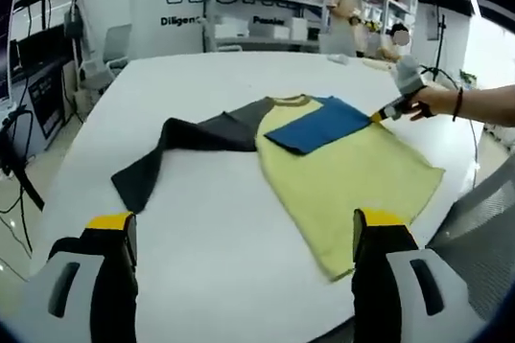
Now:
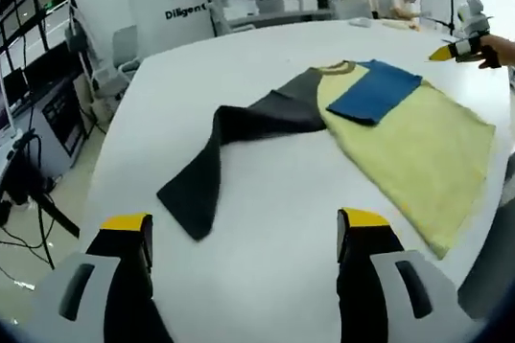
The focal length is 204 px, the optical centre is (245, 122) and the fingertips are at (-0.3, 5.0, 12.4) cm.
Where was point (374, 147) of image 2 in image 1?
[294, 173]
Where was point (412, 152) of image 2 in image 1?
[332, 184]
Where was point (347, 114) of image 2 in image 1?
[282, 142]
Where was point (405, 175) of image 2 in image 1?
[315, 202]
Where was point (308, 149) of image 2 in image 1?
[234, 166]
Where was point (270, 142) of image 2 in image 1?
[206, 154]
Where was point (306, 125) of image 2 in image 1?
[239, 145]
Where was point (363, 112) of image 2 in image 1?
[297, 142]
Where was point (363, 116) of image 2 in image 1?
[293, 145]
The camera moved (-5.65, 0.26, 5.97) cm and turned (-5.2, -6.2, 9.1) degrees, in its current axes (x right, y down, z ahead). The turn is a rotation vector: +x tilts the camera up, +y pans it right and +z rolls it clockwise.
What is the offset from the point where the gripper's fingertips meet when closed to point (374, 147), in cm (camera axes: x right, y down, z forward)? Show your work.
In image 1: (294, 173)
Lens distortion: too large to triangulate
Depth by eye ≈ 23.0 cm
Right of the camera ≈ 17.1 cm
Down from the camera ≈ 3.2 cm
From the fingertips = (right, down, depth) - fingertips = (17.1, 3.2, 23.0) - (-0.3, 5.0, 12.4) = (17.4, -1.8, 10.6) cm
Would closing now pinch that exact spot? no
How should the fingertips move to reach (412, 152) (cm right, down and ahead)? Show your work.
In image 1: (332, 184)
Lens distortion: too large to triangulate
Depth by eye ≈ 20.5 cm
Right of the camera ≈ 22.8 cm
Down from the camera ≈ 4.1 cm
From the fingertips = (right, down, depth) - fingertips = (22.8, 4.1, 20.5) - (-0.3, 5.0, 12.4) = (23.1, -0.9, 8.1) cm
Would closing now pinch that exact spot? no
